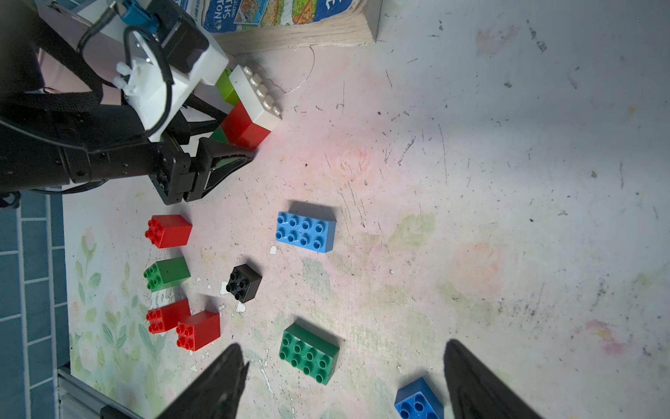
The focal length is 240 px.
pre-approach gripper alignment for the green brick at (305, 351):
Left: 1.5 in, down: 6.0 in
gripper advance to level with the green brick at (305, 351):
4.2 in
